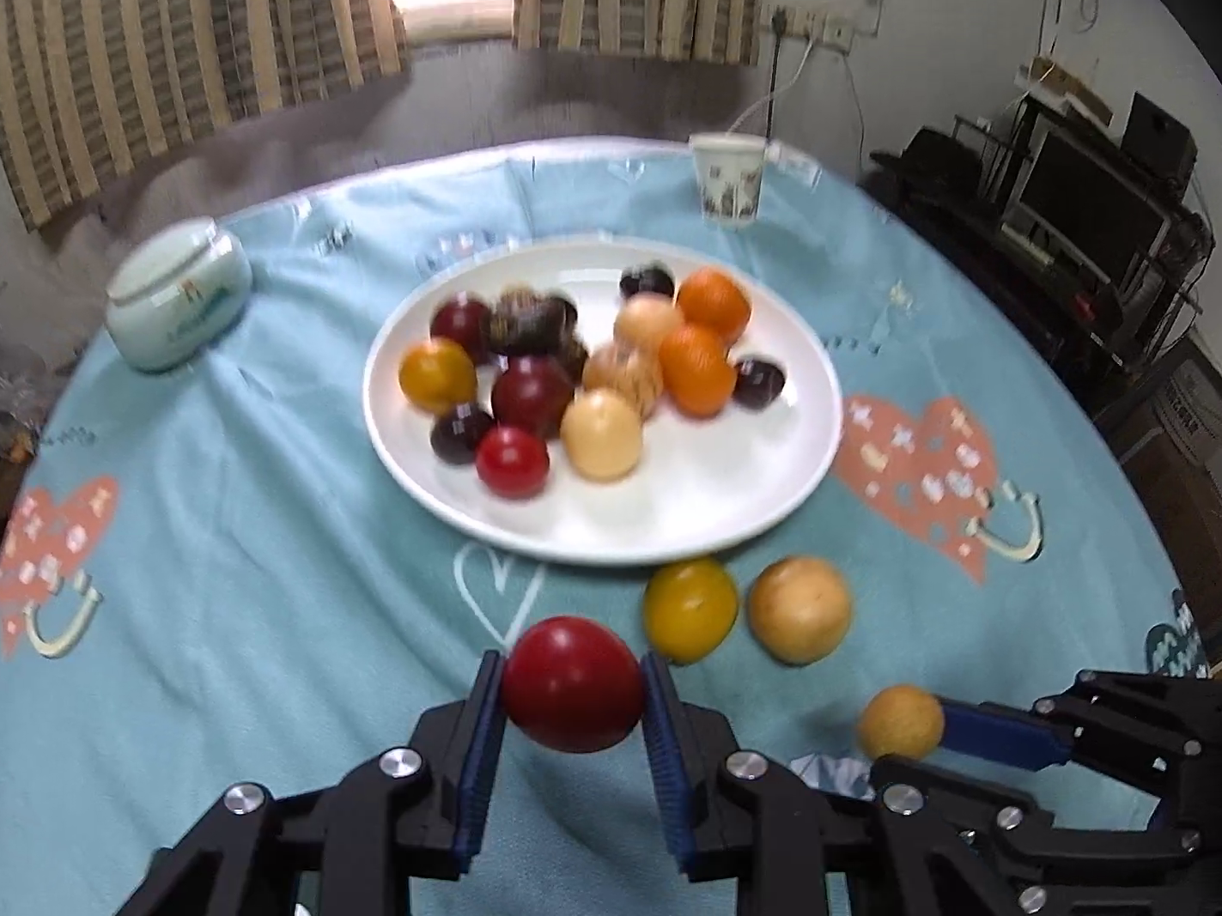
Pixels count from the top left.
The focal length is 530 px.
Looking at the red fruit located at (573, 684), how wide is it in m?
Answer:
~0.030 metres
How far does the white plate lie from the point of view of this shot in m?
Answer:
~0.250 metres
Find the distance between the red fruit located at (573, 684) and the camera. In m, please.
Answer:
~0.104 metres
